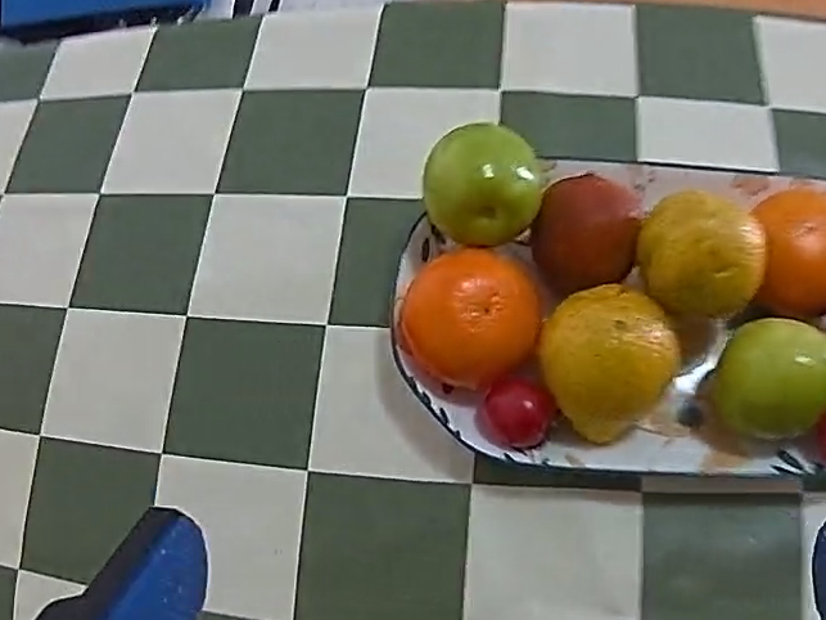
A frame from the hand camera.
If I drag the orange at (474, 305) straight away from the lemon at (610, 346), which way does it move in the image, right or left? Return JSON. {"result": "left"}
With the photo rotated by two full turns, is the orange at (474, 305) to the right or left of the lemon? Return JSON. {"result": "left"}
